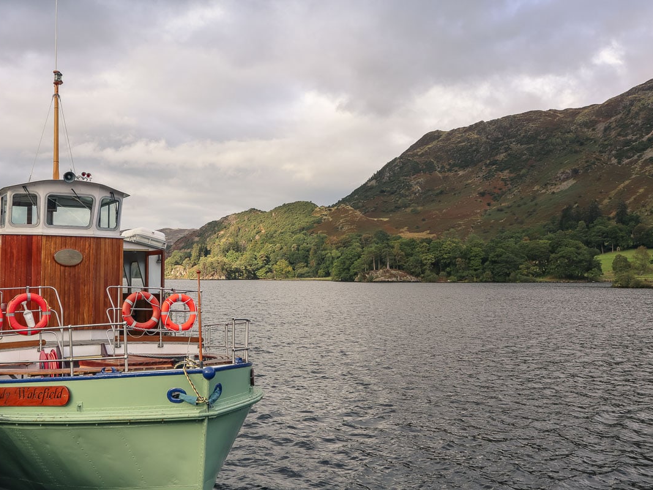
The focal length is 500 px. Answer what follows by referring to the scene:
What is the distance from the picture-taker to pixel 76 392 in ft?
29.2

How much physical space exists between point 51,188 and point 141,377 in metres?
6.55

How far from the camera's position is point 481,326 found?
144 ft

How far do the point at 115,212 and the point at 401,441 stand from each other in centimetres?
1090

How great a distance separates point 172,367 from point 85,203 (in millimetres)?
5345

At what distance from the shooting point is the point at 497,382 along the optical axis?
75.5 ft

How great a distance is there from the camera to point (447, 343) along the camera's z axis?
3433cm

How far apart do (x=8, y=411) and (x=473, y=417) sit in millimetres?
14401

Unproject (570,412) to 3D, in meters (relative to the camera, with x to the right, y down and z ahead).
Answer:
(9.03, 6.20, 18.42)

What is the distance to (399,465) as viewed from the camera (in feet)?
45.2

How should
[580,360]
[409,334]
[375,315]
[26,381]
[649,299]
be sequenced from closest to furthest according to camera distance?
1. [26,381]
2. [580,360]
3. [409,334]
4. [375,315]
5. [649,299]

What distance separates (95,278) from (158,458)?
19.3 feet

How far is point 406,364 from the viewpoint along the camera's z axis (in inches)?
1078

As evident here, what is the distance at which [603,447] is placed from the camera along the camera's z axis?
14.9 metres

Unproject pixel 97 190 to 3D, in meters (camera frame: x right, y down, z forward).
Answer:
(-5.99, -1.43, 13.08)

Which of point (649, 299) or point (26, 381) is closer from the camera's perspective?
point (26, 381)

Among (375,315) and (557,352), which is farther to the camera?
(375,315)

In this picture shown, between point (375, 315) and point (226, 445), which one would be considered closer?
point (226, 445)

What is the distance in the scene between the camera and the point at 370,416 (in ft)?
59.1

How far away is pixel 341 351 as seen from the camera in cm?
3195

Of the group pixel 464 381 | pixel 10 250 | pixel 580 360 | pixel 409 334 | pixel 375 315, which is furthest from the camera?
pixel 375 315

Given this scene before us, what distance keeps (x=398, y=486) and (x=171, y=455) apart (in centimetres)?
615

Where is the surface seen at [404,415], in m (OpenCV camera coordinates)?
(2.86, 6.23, 18.19)
